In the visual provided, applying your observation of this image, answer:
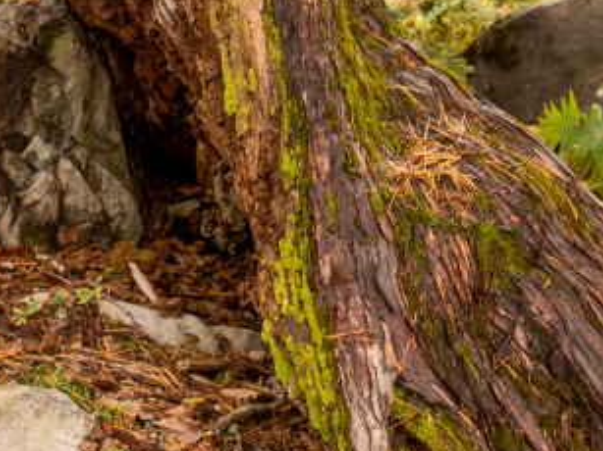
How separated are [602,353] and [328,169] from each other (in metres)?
1.01

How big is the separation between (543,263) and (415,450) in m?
0.77

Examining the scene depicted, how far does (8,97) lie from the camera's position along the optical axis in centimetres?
456

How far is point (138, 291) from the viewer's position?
4.34 meters

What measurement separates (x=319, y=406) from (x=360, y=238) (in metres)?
0.54

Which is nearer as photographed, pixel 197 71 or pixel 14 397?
pixel 14 397

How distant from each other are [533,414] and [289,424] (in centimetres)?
83

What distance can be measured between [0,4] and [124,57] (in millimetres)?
592

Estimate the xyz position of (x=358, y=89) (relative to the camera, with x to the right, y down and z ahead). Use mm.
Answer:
(192, -455, 3769)

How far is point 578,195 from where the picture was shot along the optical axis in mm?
3923

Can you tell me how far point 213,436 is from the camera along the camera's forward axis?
3.70 m

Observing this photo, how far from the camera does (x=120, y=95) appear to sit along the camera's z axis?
15.6 ft

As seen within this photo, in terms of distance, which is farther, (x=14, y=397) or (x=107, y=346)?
(x=107, y=346)

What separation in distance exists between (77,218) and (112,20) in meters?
0.79

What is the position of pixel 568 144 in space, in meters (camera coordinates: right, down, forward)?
(1.27, -0.39, 5.36)

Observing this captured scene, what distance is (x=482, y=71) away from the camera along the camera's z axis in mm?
6140

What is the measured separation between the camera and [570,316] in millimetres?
3540

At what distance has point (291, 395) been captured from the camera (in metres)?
3.37

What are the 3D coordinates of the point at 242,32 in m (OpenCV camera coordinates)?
(-0.19, -0.64, 3.76)

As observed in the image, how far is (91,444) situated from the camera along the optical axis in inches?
137
